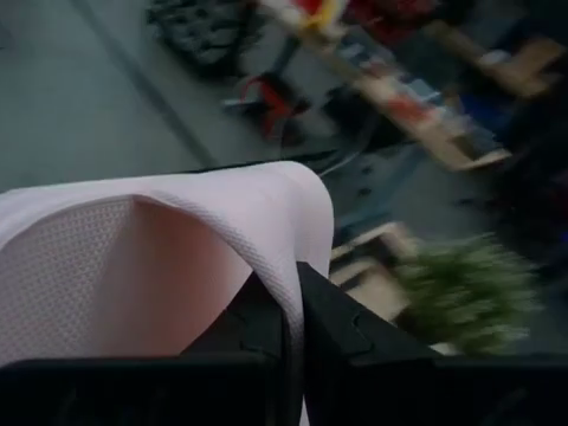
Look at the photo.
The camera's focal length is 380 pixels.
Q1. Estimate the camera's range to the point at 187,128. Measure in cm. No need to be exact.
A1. around 241 cm

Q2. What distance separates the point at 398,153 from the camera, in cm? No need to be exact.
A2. around 287 cm

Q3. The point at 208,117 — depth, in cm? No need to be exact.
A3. around 262 cm

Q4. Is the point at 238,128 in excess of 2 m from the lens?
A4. yep

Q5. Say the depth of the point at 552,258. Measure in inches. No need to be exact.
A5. around 123 in

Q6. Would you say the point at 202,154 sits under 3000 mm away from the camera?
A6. yep

